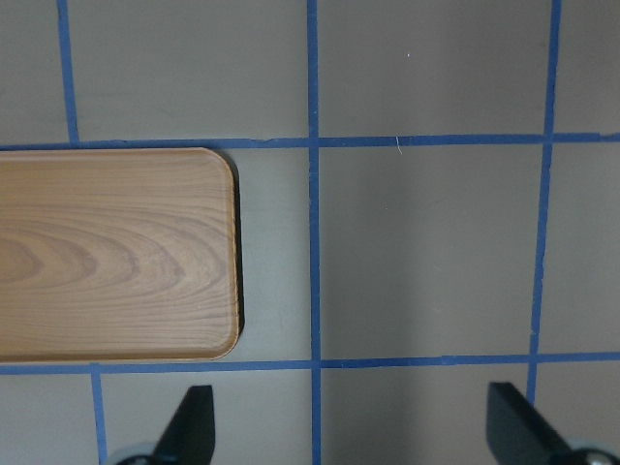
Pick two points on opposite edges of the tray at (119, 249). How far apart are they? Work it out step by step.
True size ~ 22.4 cm
Edges: (117, 150), (120, 359)
Apparent size = sqrt((120 - 117)**2 + (359 - 150)**2) = 209 px
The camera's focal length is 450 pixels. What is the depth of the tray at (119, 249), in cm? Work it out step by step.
Depth = focal length * true size / apparent size = 450 * 22.4 / 209 = 48.2 cm
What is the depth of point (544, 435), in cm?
11.4
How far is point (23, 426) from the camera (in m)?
0.501
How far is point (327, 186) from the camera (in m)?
0.466
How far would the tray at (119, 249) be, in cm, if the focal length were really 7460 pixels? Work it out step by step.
Depth = focal length * true size / apparent size = 7460 * 22.4 / 209 = 799.5 cm
